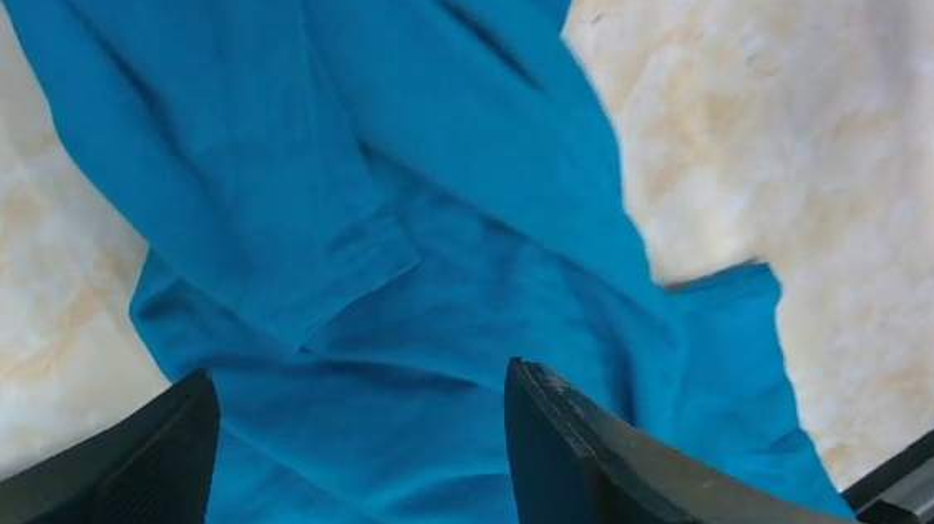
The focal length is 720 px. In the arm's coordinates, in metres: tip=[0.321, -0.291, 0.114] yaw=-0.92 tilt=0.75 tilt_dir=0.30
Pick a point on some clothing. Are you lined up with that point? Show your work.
Clothing: at (369, 223)
Where the gripper would land if it went straight down: (296, 314)
Offset right in the image ≈ 0.026 m
Offset up in the image ≈ 0.026 m
Image right, in the arm's axes = (cos(yaw), sin(yaw)) = (cos(-0.92), sin(-0.92)) = (0.606, -0.796)
Image up, in the arm's axes = (-sin(yaw), cos(yaw)) = (0.796, 0.606)
Move = offset right × image right + offset up × image up = 0.026 × (0.606, -0.796) + 0.026 × (0.796, 0.606) = (0.036, -0.005) m
Goal = tip + move = (0.321, -0.291) + (0.036, -0.005) = (0.357, -0.296) m
Distance to move = √(0.036² + (-0.005)²) = 0.036 m
Lined up (within 0.02 m)? 0.036 ≥ 0.02, so no
